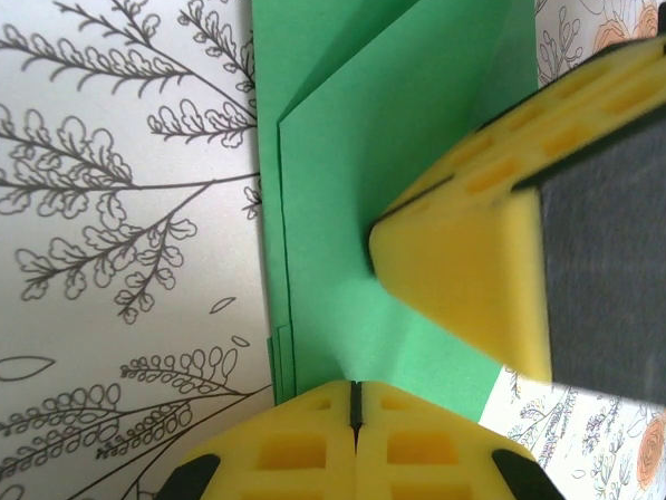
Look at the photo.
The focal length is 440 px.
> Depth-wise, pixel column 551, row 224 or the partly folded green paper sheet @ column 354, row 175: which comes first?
pixel column 551, row 224
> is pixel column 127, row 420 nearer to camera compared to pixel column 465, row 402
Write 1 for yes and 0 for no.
1
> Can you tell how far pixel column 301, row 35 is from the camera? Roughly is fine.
8 cm
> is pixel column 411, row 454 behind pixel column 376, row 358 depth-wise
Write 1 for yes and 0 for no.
0
